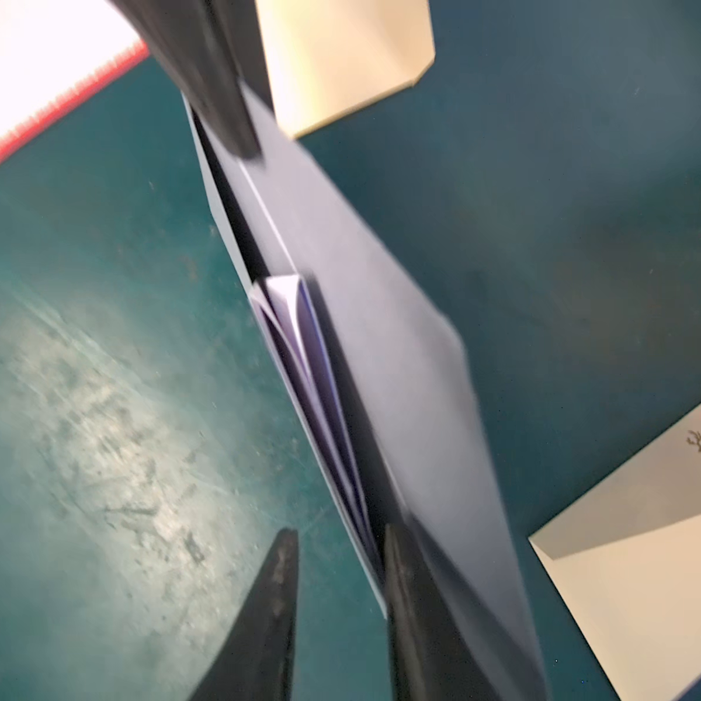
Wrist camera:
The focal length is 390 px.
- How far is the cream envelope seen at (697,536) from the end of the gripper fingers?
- Measured at the fingertips, my distance to the cream envelope seen at (697,536) is 27.1 cm.
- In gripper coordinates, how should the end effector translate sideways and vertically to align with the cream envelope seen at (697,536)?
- Aligning the claw with the cream envelope seen at (697,536) in the tool frame takes 22.1 cm right and 12.2 cm down.
